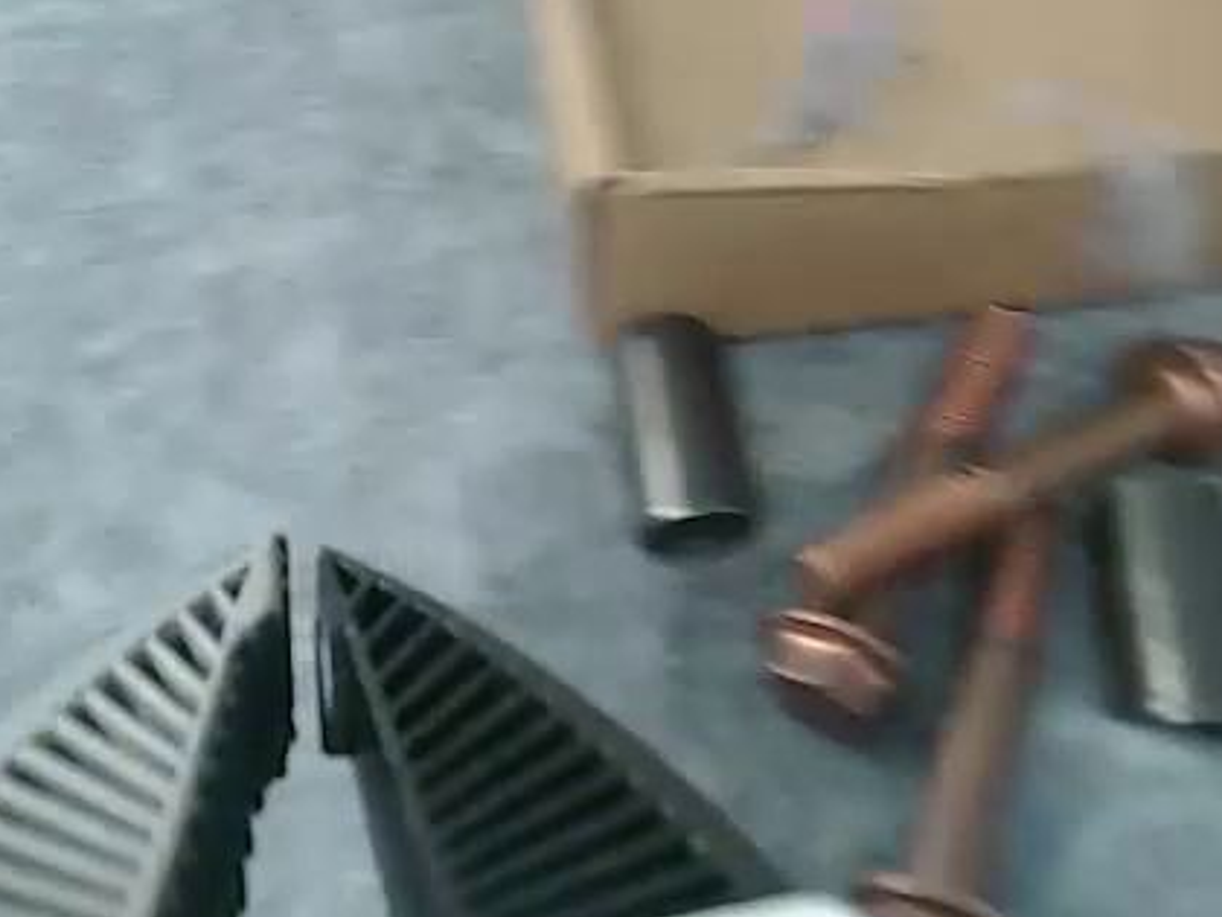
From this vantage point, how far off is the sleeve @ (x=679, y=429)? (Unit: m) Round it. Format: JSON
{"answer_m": 0.19}
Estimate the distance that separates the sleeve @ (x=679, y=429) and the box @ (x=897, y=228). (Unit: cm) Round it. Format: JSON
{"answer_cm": 4}
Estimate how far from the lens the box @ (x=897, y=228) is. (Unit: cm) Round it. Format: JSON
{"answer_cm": 19}
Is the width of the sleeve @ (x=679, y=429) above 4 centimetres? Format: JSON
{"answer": false}
